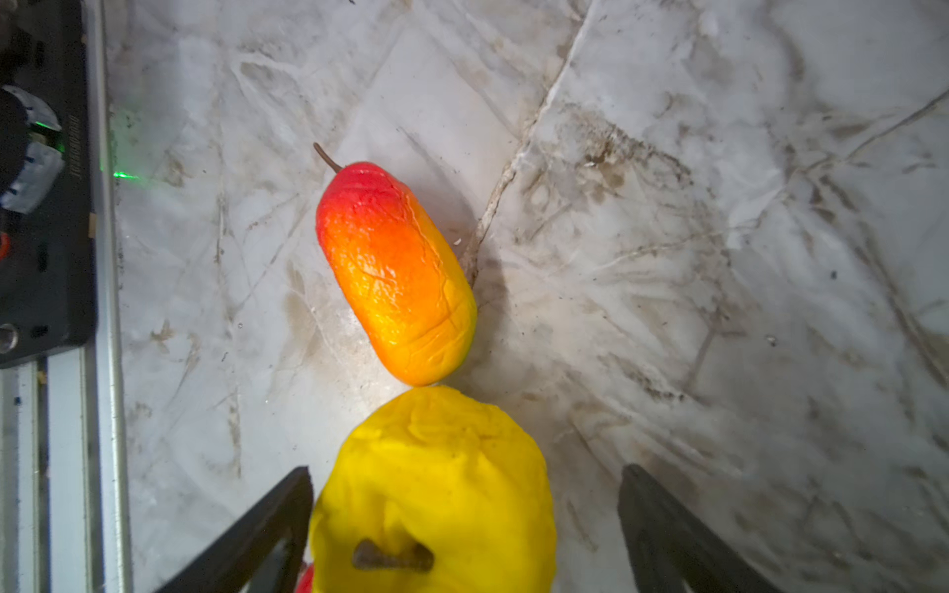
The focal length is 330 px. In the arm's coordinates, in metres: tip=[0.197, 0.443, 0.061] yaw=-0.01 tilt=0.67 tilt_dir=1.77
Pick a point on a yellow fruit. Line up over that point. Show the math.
Yellow fruit: at (436, 488)
Going straight down, the gripper lands at: (464, 482)
Error right in the image ≈ -0.003 m
Error up in the image ≈ 0.006 m
Image right, in the arm's axes = (cos(yaw), sin(yaw)) = (cos(-0.01), sin(-0.01)) = (1.000, -0.010)
Image up, in the arm's axes = (-sin(yaw), cos(yaw)) = (0.010, 1.000)
Move = error right · image right + error up · image up = -0.003 · (1.000, -0.010) + 0.006 · (0.010, 1.000) = (-0.003, 0.006) m
Target = tip + move = (0.197, 0.443) + (-0.003, 0.006) = (0.194, 0.449) m
Length of the move = √((-0.003)² + 0.006²) = 0.007 m
Lined up already (within 0.02 m)? 0.007 < 0.02, so yes
